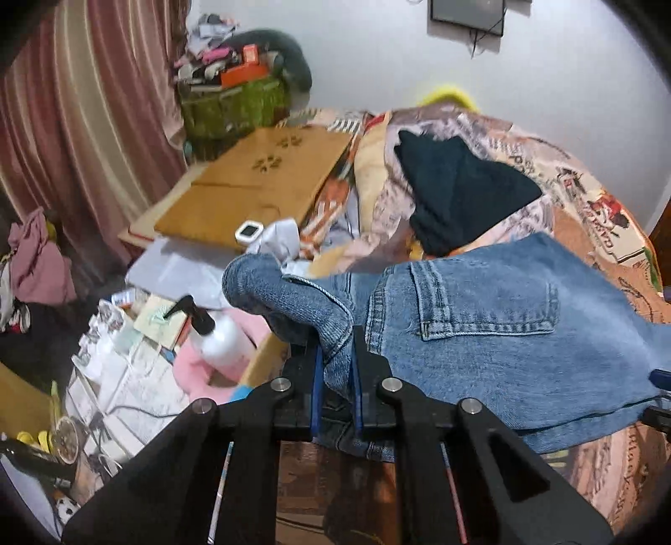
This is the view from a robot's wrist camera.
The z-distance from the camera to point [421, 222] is 15.3 in.
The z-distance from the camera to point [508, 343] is 4.8 in.
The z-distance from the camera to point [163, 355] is 15.0 in.
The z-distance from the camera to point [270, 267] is 5.0 in.
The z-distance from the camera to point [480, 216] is 14.3 in.
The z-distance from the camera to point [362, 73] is 46.5 in.
